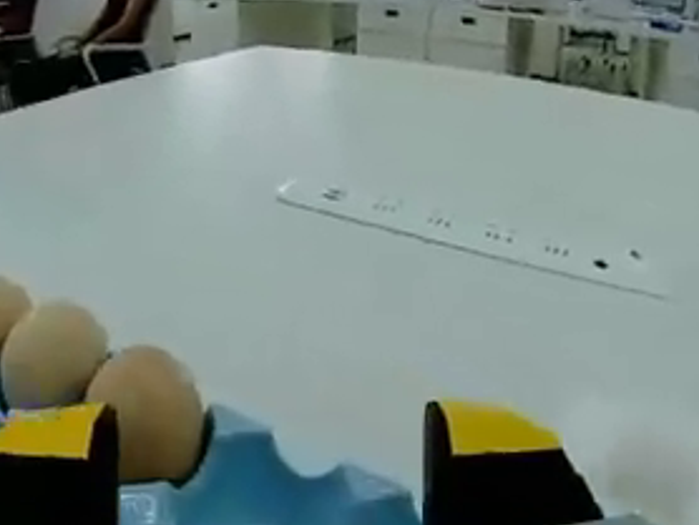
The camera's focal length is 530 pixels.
Q: Determine whether the spot at pixel (340, 483) is positioned at a distance of less than 6.7cm from the camera. Return a boolean.
A: false
Q: From this vantage point, how far off is the spot at pixel (202, 375), in cm? Tell me briefly.
A: 23.1cm or so.
Q: depth check: the spot at pixel (672, 352) vs the spot at pixel (71, 8), which is farther
Answer in a sentence.
A: The more distant is the spot at pixel (71, 8).
Q: So how far away from us is the spot at pixel (541, 277) in this picture, in cm? Tell me briefly.
A: Maybe 31.7cm.
Q: What distance is the spot at pixel (350, 116) from the camera at, in cm? Tell me briefly.
A: Roughly 60.6cm from the viewpoint.
Q: Could you check if the spot at pixel (554, 3) is closer to the camera than 150cm? Return a boolean.
A: false
Q: The spot at pixel (71, 8) to the spot at pixel (202, 375), how far, in cm? Tell me briefly.
A: Straight line: 462.3cm.
